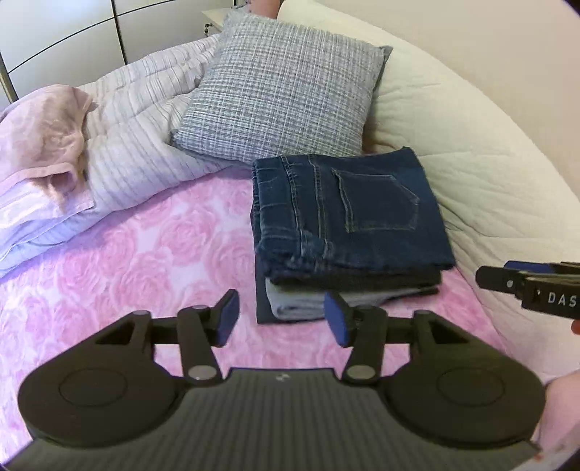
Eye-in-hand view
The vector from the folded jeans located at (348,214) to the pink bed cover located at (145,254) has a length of 39.6 centimetres.
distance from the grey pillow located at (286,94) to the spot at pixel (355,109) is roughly 15.0 centimetres
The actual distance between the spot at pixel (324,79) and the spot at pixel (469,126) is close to 30.2 centimetres.
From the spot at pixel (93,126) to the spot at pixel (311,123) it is 58.2 centimetres.
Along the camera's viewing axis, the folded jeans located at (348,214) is 36.6 centimetres out.
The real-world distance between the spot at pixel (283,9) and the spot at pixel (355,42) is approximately 68.1 centimetres.
